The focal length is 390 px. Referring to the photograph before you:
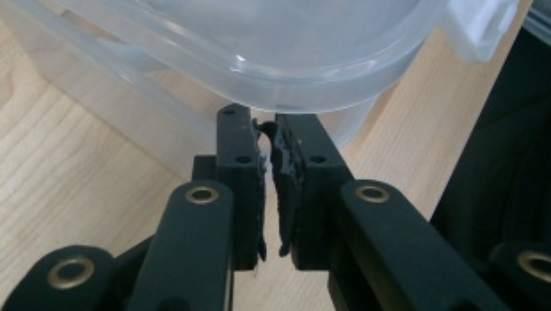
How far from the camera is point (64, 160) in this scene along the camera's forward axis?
205mm

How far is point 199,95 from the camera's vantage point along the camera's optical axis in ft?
0.791

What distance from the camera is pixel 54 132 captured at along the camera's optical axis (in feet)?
0.684

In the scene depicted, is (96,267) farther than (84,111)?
No

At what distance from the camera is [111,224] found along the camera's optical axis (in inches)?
7.91

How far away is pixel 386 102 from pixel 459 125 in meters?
0.051

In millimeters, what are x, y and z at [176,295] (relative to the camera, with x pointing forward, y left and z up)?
(53, 14, -19)

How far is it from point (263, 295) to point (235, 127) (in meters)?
0.131

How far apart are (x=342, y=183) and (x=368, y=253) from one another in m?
0.022

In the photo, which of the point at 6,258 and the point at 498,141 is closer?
the point at 6,258

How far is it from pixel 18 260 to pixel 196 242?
0.576 feet

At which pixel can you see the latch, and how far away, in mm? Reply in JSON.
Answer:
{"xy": [486, 7], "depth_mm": 215}

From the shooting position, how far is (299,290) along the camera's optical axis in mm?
212

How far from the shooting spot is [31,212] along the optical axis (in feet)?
0.634

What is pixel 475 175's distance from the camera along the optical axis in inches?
12.68

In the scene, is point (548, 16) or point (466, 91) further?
point (548, 16)

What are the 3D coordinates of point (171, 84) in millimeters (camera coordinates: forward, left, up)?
(239, 67, 45)

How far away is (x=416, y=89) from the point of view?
27.2 cm
